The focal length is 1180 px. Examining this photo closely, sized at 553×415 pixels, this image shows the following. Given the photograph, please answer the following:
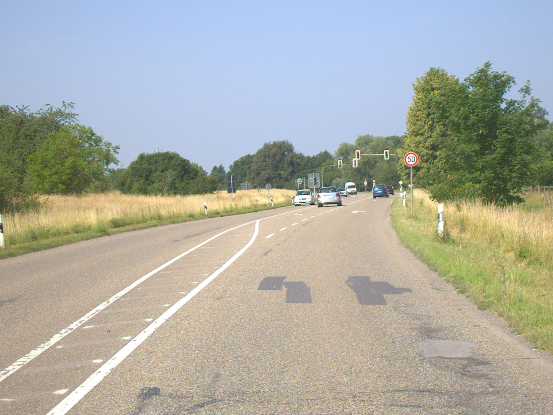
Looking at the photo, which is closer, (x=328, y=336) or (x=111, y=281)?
(x=328, y=336)

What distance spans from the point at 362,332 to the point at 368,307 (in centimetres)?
269

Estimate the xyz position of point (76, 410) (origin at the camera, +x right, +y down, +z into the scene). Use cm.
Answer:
(-137, 138, 814)

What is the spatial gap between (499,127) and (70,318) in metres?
36.3

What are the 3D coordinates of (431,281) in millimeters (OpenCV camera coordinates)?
(2512, 1189, 19197)

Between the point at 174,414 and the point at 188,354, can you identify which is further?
the point at 188,354

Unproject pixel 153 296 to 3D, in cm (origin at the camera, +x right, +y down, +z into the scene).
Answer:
(-170, 122, 1640)

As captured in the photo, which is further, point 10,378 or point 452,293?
point 452,293

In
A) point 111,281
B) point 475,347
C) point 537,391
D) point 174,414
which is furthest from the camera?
point 111,281

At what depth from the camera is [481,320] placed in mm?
13768

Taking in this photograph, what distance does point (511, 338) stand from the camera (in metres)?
12.2

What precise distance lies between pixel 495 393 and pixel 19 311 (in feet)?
24.2

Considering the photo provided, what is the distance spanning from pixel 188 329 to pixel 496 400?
4761 mm

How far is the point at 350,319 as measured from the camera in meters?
13.6

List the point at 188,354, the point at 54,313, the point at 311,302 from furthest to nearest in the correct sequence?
1. the point at 311,302
2. the point at 54,313
3. the point at 188,354

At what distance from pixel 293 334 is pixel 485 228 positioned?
22574mm

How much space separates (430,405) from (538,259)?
1605 centimetres

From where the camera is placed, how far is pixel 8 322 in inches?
531

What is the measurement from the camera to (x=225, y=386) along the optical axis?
9.06 m

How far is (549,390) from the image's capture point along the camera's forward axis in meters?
9.10

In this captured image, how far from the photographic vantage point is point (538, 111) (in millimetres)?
48890

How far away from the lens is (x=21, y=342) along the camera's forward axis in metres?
11.7

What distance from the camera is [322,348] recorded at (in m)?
11.3
